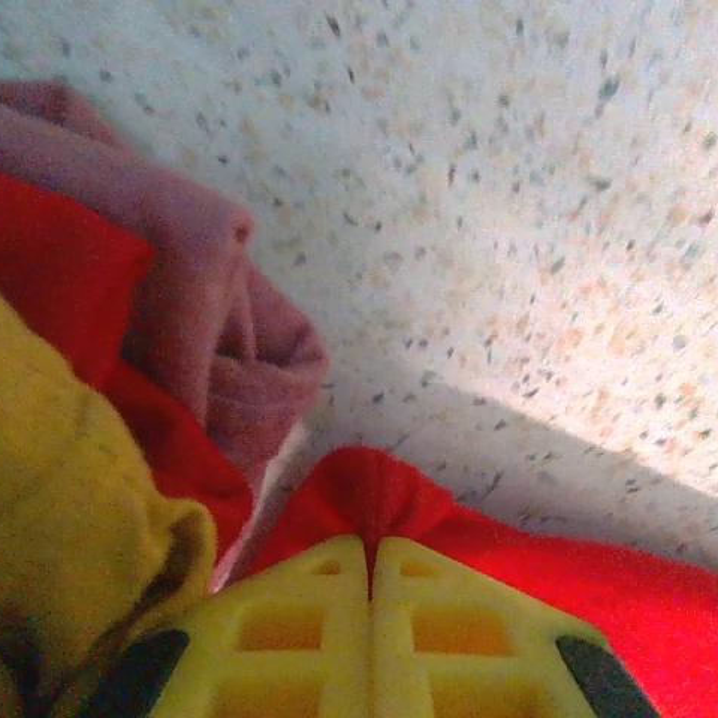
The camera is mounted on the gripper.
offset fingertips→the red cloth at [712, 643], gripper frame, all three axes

The fingertips need to go 0.080 m right, 0.048 m down and 0.023 m forward.

